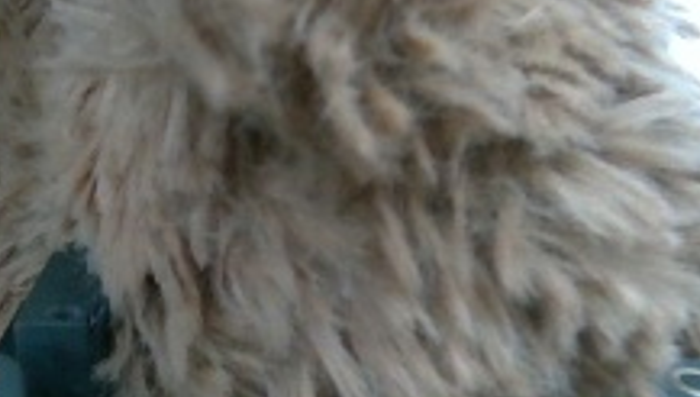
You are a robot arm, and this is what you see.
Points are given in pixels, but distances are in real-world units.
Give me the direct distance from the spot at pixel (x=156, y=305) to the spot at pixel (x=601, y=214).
4.3 centimetres.
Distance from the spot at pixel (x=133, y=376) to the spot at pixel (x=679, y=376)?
5.5 centimetres.
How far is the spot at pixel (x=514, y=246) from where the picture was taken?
6.7 centimetres.
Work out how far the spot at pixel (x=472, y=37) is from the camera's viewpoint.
6.9 centimetres.
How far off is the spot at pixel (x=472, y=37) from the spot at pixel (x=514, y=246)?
2.0 centimetres.
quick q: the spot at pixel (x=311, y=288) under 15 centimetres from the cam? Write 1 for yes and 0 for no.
1
